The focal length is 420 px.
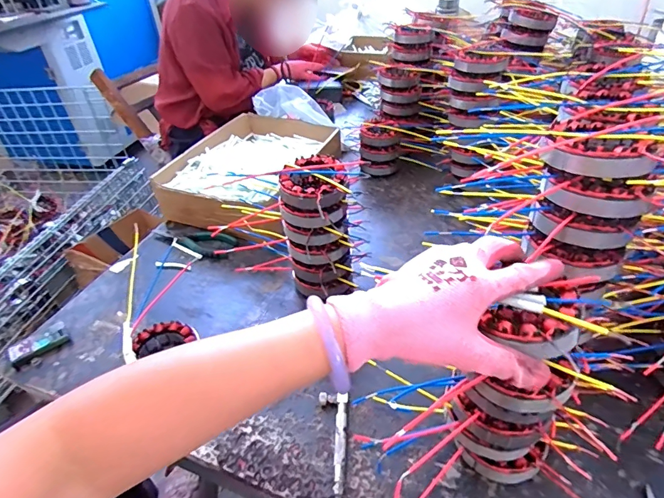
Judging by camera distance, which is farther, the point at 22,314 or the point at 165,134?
the point at 165,134

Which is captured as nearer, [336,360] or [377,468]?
[336,360]

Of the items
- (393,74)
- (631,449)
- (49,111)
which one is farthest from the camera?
(49,111)

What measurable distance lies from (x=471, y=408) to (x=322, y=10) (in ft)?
5.44

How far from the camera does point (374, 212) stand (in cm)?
78.5

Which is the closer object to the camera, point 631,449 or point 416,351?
point 416,351

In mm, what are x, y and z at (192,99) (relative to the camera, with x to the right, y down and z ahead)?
(-388, -422, 1149)

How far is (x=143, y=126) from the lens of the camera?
1.40 metres

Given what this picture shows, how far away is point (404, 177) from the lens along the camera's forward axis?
2.784 feet

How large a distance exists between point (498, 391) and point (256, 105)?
79.6cm

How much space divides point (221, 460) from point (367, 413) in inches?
6.34

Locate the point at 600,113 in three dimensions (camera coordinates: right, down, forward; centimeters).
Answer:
(25.8, -13.1, 38.6)

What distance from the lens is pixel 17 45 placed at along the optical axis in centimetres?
162.9

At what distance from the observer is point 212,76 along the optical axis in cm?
110.9

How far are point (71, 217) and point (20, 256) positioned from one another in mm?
193

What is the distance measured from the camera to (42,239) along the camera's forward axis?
3.853ft

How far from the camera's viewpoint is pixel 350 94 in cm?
122.3

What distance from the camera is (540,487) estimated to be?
41.8 centimetres

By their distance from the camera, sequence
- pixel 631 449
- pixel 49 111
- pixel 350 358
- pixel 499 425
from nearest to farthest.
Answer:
1. pixel 350 358
2. pixel 499 425
3. pixel 631 449
4. pixel 49 111

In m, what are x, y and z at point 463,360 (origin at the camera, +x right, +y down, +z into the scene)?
(0.090, 0.074, 0.293)

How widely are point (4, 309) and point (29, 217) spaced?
0.59m

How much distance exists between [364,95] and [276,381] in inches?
42.95

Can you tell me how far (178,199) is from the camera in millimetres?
733
